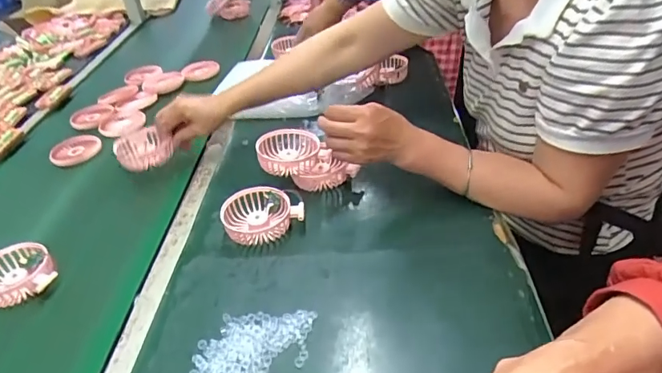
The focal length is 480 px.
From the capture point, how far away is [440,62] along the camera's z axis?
3.459 feet

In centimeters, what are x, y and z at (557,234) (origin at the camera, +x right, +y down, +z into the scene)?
(32.4, 6.9, 68.2)

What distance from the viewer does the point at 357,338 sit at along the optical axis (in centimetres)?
47.3

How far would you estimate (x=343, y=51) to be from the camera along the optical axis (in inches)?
29.83

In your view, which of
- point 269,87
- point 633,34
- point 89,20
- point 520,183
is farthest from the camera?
point 89,20

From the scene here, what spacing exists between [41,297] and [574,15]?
2.239 feet

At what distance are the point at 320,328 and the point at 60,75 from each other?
0.95 m

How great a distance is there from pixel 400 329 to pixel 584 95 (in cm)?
30.7

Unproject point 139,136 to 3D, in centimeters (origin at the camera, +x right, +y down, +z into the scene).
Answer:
(-31.5, -8.1, 78.4)

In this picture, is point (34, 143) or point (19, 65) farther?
point (19, 65)

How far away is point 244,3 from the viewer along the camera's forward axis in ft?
4.44

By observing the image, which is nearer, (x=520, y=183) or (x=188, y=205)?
(x=520, y=183)

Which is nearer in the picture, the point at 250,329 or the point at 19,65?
the point at 250,329

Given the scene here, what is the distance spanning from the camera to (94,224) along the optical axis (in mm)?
672

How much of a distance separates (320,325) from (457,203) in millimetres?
250

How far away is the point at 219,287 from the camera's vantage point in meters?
0.54

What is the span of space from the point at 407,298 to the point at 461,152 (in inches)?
8.05

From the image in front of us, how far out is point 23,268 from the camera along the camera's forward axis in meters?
0.60

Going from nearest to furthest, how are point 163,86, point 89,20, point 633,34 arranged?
point 633,34, point 163,86, point 89,20

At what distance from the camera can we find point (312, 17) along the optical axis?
1.10 m

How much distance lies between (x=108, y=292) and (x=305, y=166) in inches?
12.05

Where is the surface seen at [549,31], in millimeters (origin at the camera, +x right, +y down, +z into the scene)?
(248, -176, 547)

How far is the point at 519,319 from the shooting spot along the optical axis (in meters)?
0.48
